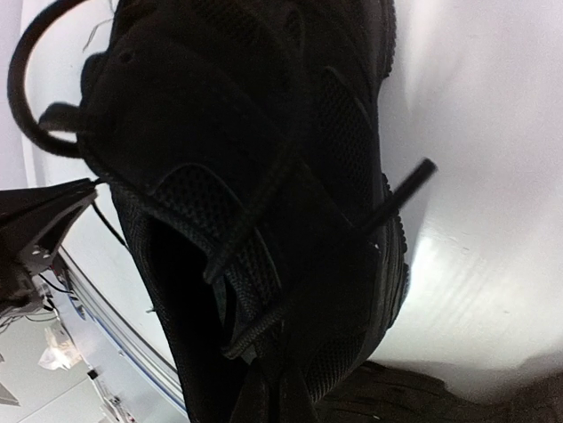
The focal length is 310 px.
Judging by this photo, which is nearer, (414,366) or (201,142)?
(201,142)

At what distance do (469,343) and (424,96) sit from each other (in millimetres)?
126

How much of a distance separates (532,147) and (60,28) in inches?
18.12

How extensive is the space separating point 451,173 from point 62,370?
6.430ft

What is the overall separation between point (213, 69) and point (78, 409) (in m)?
2.184

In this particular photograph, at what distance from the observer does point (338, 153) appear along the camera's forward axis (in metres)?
0.091

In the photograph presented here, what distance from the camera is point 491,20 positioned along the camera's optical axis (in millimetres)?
85

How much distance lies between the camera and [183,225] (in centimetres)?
7.2

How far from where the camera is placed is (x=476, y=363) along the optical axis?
13.2 centimetres

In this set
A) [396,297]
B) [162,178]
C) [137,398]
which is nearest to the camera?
[162,178]

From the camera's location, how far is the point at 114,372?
54.5cm

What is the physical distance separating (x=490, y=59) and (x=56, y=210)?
25.3cm

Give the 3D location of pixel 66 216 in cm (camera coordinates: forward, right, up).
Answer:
(18.9, -16.0, -0.4)

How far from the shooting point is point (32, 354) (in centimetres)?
110.2

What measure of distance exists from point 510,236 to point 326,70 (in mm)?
104

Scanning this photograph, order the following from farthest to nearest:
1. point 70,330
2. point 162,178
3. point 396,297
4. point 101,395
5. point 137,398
point 101,395 > point 70,330 > point 137,398 > point 396,297 > point 162,178

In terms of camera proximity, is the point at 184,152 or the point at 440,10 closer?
the point at 184,152

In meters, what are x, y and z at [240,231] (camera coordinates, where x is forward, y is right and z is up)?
(0.074, -0.010, -0.005)

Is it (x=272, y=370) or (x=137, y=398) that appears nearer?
(x=272, y=370)

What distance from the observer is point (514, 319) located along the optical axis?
115mm

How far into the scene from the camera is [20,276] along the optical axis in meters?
0.140

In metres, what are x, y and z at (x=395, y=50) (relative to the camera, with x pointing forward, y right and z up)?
(0.112, 0.048, 0.068)

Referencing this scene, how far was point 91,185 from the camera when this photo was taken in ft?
0.628
